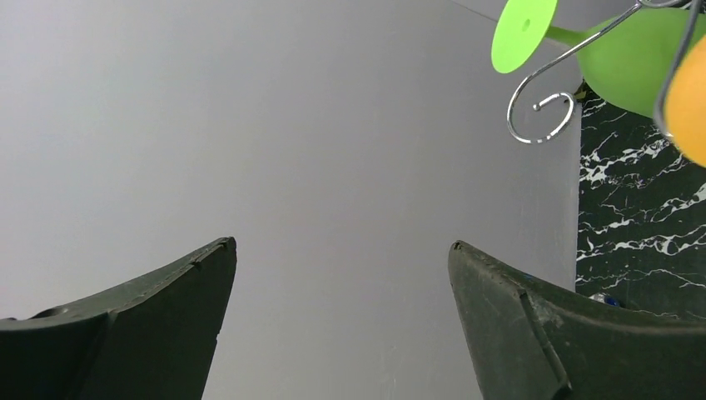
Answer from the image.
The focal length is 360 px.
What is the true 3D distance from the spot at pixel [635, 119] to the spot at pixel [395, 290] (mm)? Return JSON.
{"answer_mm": 454}
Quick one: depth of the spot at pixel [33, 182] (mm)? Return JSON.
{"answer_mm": 405}
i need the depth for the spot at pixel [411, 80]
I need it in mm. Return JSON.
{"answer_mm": 574}
